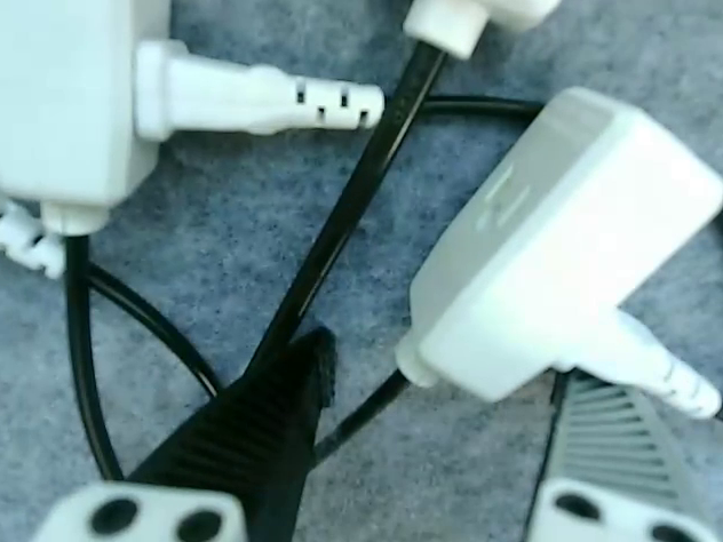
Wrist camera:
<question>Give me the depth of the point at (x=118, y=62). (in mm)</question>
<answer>67 millimeters.</answer>
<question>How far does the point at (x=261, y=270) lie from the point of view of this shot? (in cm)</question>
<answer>10.5 centimeters.</answer>
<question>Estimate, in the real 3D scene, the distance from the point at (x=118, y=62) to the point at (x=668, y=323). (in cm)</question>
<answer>10.8 centimeters.</answer>
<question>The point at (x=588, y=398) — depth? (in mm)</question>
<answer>98 millimeters.</answer>
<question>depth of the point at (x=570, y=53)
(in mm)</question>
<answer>87 millimeters.</answer>
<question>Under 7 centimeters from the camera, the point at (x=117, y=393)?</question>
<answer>No.</answer>
